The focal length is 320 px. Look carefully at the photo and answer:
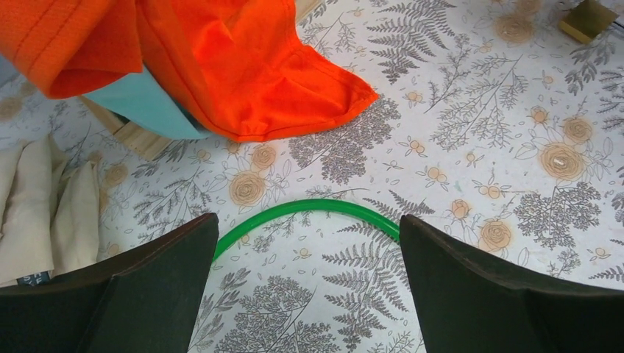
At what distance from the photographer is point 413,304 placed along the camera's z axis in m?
0.289

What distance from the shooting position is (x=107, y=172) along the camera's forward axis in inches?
14.48

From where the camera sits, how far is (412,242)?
131 mm

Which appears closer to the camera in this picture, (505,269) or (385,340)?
(505,269)

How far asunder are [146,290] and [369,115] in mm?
309

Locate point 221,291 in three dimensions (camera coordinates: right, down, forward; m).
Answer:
(-0.091, 0.110, 0.311)

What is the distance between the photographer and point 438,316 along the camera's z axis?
0.346 feet

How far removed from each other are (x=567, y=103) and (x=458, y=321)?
360 mm

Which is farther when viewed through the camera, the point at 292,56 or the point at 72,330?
the point at 292,56

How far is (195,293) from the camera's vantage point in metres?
0.122

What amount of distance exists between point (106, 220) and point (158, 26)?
0.826 feet

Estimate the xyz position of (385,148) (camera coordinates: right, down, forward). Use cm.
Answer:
(7.8, -3.4, 34.2)

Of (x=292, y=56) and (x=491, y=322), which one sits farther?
(x=292, y=56)

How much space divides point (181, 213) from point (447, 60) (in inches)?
13.77

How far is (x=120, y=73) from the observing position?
167mm

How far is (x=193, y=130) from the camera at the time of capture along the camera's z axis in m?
0.287

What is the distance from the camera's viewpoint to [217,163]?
1.171 feet
